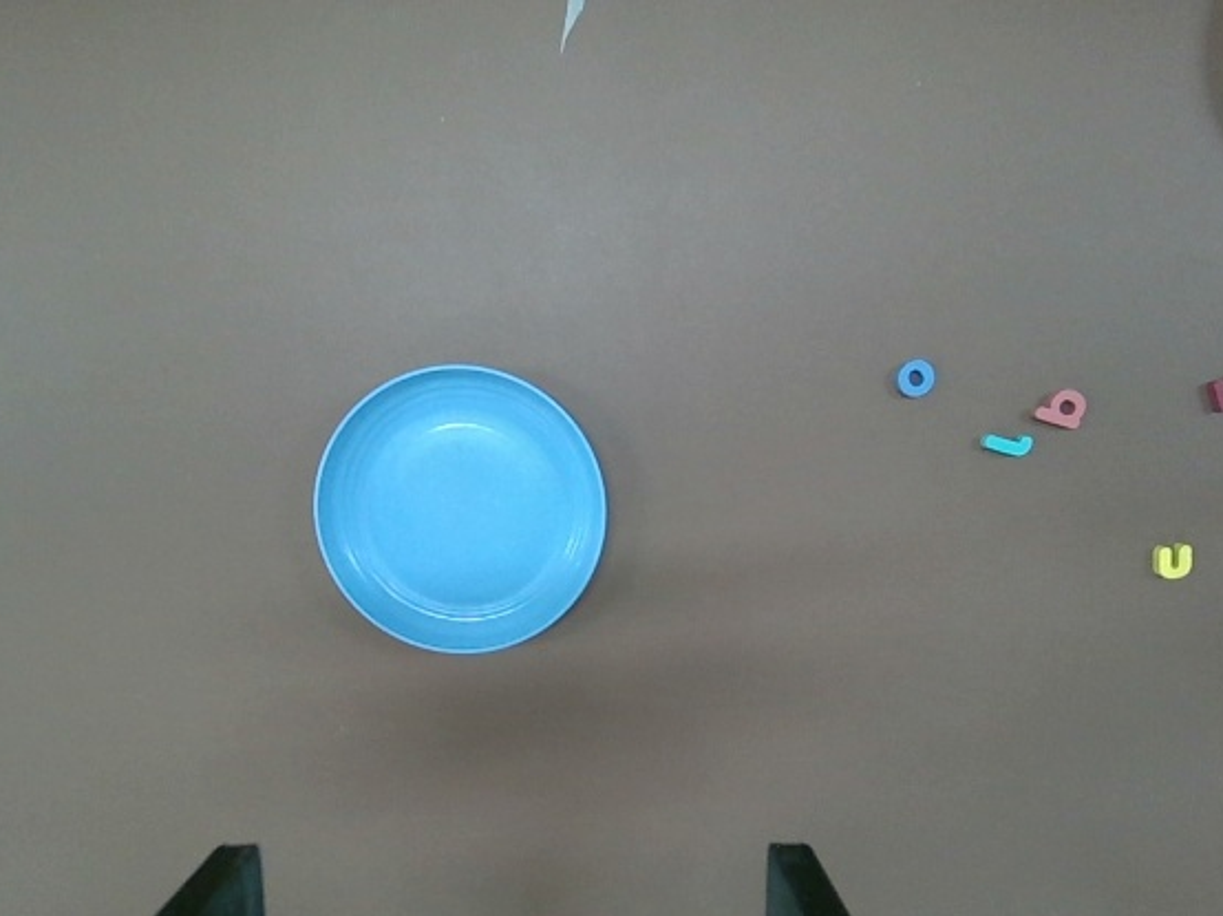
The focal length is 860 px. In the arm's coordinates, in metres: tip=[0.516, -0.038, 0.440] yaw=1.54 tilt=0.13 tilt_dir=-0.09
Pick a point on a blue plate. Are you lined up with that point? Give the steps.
Blue plate: at (460, 486)
Going straight down, the gripper lands at: (561, 493)
Gap right in the picture ≈ -0.070 m
Gap up in the picture ≈ 0.005 m
Picture right, in the arm's axes = (cos(yaw), sin(yaw)) = (cos(1.54), sin(1.54)) = (0.031, 1.000)
Picture up, in the arm's axes = (-sin(yaw), cos(yaw)) = (-1.000, 0.031)
Move = gap right × picture right + gap up × picture up = -0.070 × (0.031, 1.000) + 0.005 × (-1.000, 0.031) = (-0.007, -0.070) m
Goal = tip + move = (0.516, -0.038) + (-0.007, -0.070) = (0.509, -0.108) m
Length of the move = √((-0.007)² + (-0.070)²) = 0.070 m
Lined up (within 0.02 m)? 0.070 ≥ 0.02, so no
